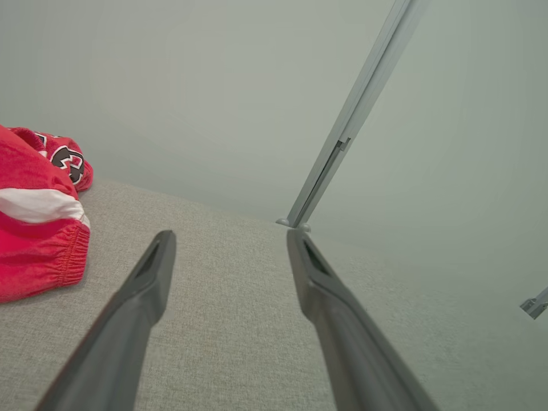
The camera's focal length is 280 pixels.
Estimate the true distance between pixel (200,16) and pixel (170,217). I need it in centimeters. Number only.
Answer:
42.1
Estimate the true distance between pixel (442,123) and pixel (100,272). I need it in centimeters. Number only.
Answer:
79.4
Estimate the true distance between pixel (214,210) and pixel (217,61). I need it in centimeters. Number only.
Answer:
34.1
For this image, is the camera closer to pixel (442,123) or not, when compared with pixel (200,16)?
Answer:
no
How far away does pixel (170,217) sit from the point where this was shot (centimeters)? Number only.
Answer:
36.9
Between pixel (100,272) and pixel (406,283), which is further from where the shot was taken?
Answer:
pixel (406,283)
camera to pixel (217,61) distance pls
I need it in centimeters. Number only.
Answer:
57.9
